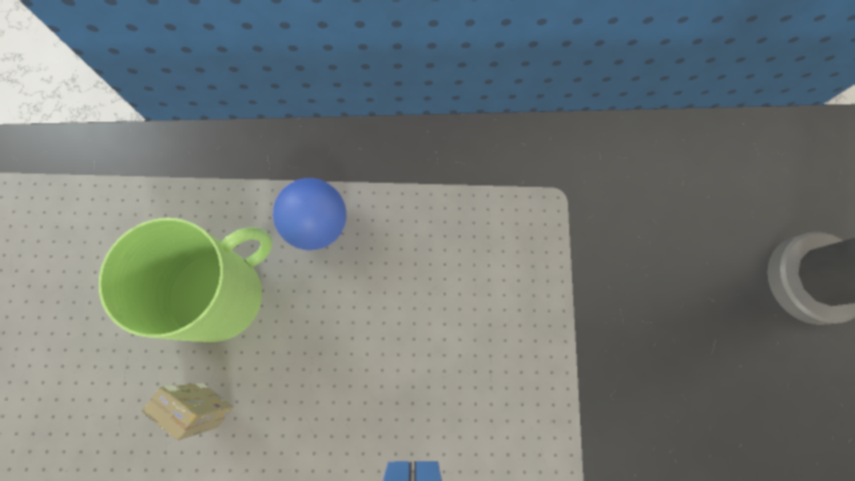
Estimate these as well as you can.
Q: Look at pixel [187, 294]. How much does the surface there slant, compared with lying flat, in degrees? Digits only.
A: 0
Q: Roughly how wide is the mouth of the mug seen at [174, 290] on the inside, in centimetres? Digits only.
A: 9
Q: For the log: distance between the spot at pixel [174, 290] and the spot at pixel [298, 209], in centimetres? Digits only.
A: 15
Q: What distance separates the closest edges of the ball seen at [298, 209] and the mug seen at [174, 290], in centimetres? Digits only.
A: 1
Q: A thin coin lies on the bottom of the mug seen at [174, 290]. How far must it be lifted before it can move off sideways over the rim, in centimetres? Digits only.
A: 11
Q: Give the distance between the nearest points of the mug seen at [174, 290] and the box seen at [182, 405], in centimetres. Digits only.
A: 4
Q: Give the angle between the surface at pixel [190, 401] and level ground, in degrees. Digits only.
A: 89
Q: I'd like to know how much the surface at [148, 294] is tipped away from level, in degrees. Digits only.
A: 89
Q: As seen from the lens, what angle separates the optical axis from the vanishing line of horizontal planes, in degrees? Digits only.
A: 76
